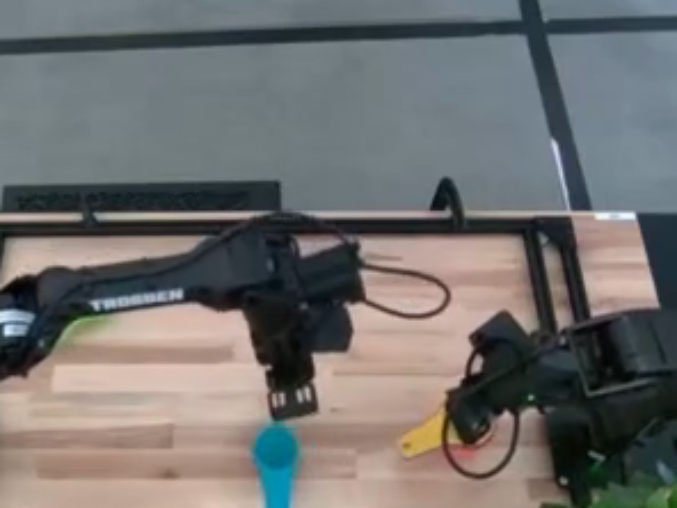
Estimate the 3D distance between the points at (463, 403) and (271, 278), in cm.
26.3
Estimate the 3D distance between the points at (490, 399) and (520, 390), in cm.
12.3
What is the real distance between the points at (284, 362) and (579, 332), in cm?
31.9
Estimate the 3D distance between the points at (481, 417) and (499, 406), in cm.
4.5
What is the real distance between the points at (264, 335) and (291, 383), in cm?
6.5
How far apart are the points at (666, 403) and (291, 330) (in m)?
0.46
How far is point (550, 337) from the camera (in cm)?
87.1
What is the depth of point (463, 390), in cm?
81.2
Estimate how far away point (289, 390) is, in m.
0.82
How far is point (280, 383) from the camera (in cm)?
83.4
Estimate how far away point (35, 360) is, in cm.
74.0
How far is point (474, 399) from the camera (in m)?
0.81
